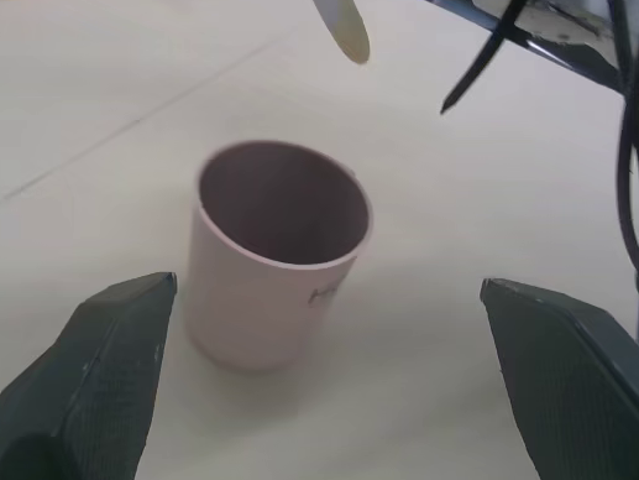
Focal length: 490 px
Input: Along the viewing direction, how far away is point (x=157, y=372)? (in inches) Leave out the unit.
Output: 3.4
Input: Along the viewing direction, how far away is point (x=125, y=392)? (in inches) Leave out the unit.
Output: 2.8
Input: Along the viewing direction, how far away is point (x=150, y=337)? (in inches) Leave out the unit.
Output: 3.3
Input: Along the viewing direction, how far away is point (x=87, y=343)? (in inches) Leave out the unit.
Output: 2.6
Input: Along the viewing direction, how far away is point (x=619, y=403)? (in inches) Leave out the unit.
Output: 2.4
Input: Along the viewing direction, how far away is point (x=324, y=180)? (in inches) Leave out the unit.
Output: 9.1
